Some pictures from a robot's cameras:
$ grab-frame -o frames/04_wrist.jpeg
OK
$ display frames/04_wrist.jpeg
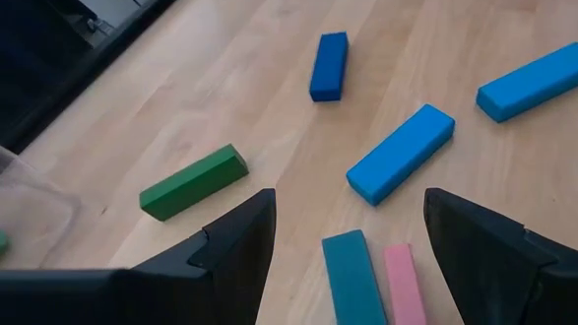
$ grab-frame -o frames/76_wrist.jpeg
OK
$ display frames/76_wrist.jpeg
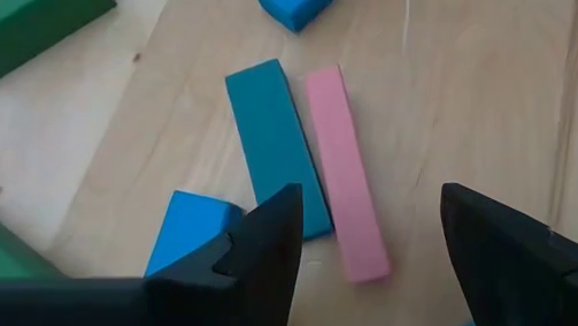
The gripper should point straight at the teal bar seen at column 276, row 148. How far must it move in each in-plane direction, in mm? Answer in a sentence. Slide 32 millimetres to the left and 4 millimetres up.
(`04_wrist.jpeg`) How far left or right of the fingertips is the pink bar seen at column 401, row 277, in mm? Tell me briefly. Probably 30 millimetres to the right.
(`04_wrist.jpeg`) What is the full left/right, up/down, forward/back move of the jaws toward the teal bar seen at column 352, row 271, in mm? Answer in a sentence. Head 8 millimetres to the right, 61 millimetres down and 39 millimetres forward.
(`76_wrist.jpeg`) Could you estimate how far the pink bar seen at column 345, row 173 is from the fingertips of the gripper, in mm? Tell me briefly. 19 millimetres in a straight line.
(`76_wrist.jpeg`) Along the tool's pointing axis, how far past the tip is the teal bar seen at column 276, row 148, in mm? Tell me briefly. 36 millimetres from the fingertips.
